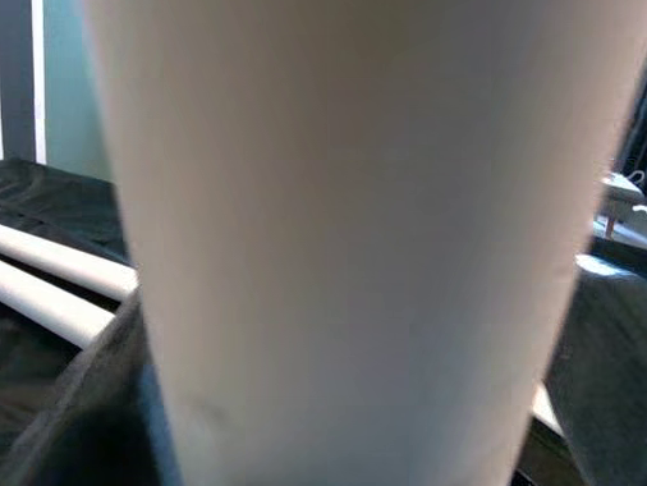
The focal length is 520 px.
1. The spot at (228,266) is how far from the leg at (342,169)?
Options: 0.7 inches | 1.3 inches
0.7 inches
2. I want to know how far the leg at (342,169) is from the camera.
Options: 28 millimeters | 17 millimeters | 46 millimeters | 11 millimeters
46 millimeters
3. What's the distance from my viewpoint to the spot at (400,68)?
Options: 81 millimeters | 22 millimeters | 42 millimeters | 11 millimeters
42 millimeters
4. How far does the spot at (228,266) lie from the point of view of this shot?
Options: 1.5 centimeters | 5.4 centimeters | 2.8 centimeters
5.4 centimeters
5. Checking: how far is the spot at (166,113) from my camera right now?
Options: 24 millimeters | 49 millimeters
49 millimeters
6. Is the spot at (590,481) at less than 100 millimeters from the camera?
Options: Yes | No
Yes
